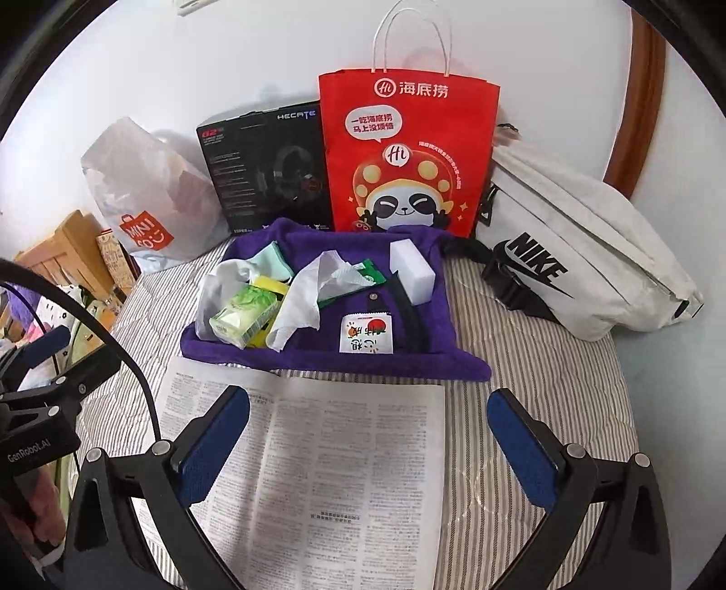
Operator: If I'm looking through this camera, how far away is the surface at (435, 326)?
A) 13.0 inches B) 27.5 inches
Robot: A) 13.0 inches
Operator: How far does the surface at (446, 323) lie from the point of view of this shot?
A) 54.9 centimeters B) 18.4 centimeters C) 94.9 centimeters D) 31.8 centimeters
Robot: D) 31.8 centimeters
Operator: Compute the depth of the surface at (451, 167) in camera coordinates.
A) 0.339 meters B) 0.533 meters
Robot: A) 0.339 meters
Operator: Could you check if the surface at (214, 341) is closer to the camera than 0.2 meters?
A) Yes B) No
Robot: B) No
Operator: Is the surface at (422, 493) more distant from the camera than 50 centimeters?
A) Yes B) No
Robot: B) No
